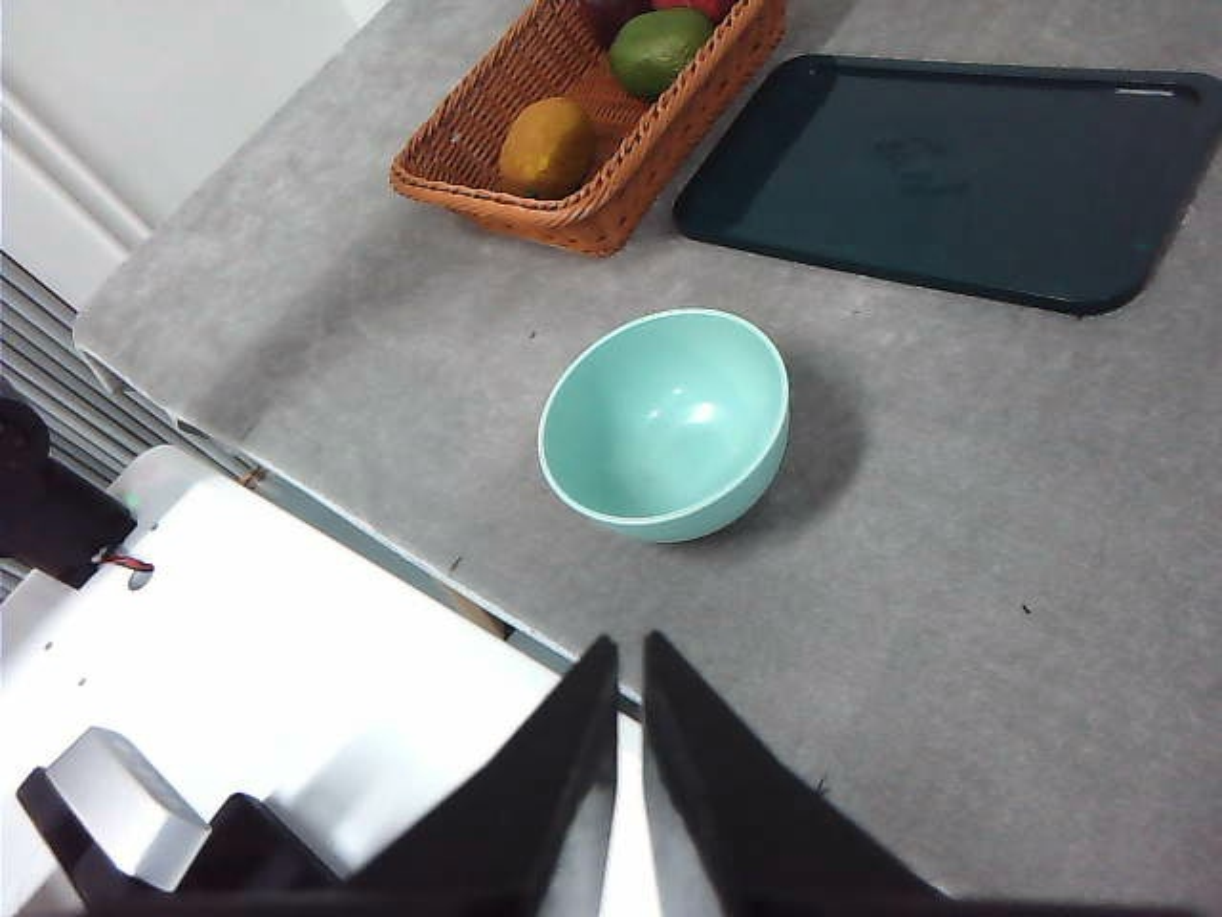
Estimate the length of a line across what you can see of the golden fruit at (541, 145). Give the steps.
Physical span ≈ 5.9 cm
Edges: (504, 138), (592, 155)
Span in the image = √((592 - 504)² + (155 - 138)²) = 90 px
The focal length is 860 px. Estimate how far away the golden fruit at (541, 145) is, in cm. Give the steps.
Depth = focal length · physical span / span in the image = 860 · 5.9 / 90 = 56.4 cm
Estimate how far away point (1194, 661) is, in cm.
30.7
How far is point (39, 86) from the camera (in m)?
1.25
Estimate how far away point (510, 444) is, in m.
0.49
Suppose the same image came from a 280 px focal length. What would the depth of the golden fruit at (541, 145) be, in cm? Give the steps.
Depth = focal length · physical span / span in the image = 280 · 5.9 / 90 = 18.4 cm
